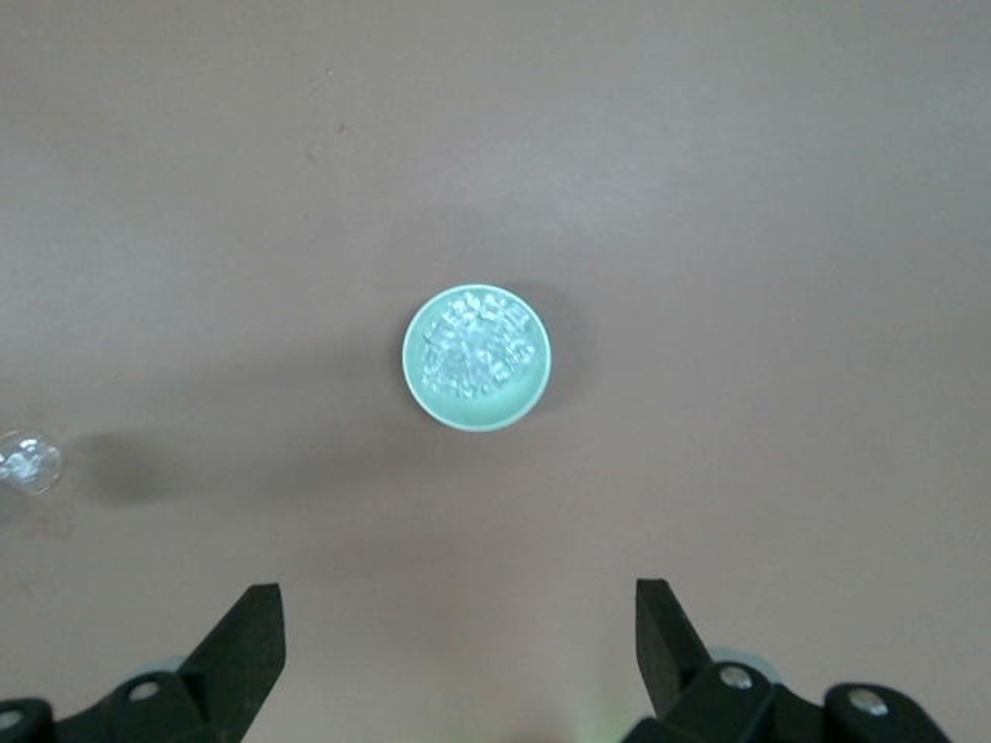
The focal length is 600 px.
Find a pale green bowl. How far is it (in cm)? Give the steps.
Position in the image: (493, 410)
Edges: (403, 358), (550, 358)
Span in the image = 550 - 403 = 147 px
Actual span ≈ 13.6 cm
Depth = focal length × actual span / span in the image = 600 × 13.6 / 147 = 55.5 cm
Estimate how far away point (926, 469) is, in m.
0.624
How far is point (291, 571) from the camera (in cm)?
64.7
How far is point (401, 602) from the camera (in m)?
0.656
